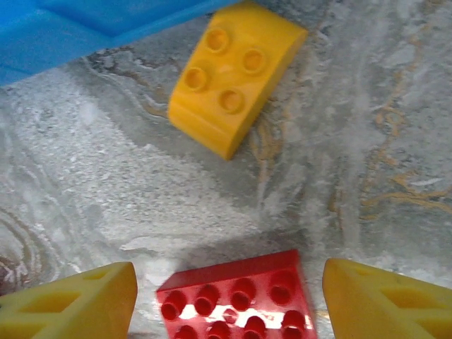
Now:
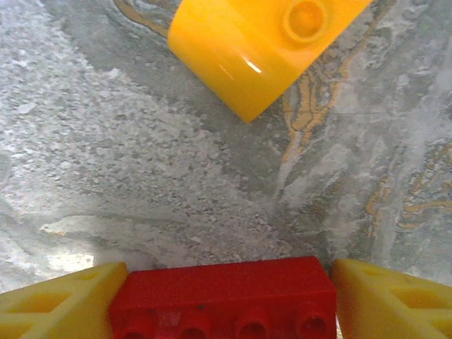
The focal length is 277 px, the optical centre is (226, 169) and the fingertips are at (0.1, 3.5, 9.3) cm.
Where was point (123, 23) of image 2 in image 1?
[149, 117]
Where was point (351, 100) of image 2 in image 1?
[296, 132]
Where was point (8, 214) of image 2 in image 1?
[102, 241]
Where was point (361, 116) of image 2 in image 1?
[306, 141]
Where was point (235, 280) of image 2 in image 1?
[233, 269]
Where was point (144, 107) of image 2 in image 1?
[167, 163]
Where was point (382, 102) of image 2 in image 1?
[319, 128]
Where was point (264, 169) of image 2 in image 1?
[247, 189]
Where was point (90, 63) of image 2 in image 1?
[135, 144]
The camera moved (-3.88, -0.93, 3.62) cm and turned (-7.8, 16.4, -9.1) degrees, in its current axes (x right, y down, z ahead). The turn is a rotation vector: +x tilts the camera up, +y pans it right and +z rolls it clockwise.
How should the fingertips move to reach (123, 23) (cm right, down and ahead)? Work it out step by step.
Match in image 1: (149, 117)
Lens distortion: small
Corrected for the turn = (149, 117) rotated by (7.8, -16.4, 9.1) degrees = (63, 46)
Shift in x = 63 − 123 = -60 px
Pixels from centre = 63 − 226 = -163 px
Depth = (focal length × move right − pixels from centre × move ahead) ÷ shift = (277 × (-3.88) − (-163) × 3.62) ÷ (-60) = (-1074.76 − (-590.06)) ÷ (-60) = -484.7 ÷ (-60) = 8.1 cm
Right of the camera = (x − centre x) × depth ÷ focal length = (123 − 226) × 8.1 ÷ 277 = -3.0 cm
Down from the camera = (y − centre y) × depth ÷ focal length = (23 − 169) × 8.1 ÷ 277 = -4.3 cm
Offset = (right, down, depth) − fingertips = (-3.0, -4.3, 8.1) − (0.1, 3.5, 9.3) = (-3.1, -7.8, -1.2) cm
Would the fingertips close on that exact spot? no
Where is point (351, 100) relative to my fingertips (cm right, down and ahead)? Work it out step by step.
Match in image 1: (296, 132)
Lens distortion: small
Corrected for the turn = (296, 132) rotated by (7.8, -16.4, 9.1) degrees = (224, 100)
Shift in x = 224 − 351 = -127 px
Pixels from centre = 224 − 226 = -2 px
Depth = (focal length × move right − pixels from centre × move ahead) ÷ shift = (277 × (-3.88) − (-2) × 3.62) ÷ (-127) = (-1074.76 − (-7.24)) ÷ (-127) = -1067.52 ÷ (-127) = 8.4 cm
Right of the camera = (x − centre x) × depth ÷ focal length = (351 − 226) × 8.4 ÷ 277 = 3.8 cm
Down from the camera = (y − centre y) × depth ÷ focal length = (100 − 169) × 8.4 ÷ 277 = -2.1 cm
Offset = (right, down, depth) − fingertips = (3.8, -2.1, 8.4) − (0.1, 3.5, 9.3) = (3.7, -5.6, -0.9) cm
Would the fingertips close on that exact spot? no
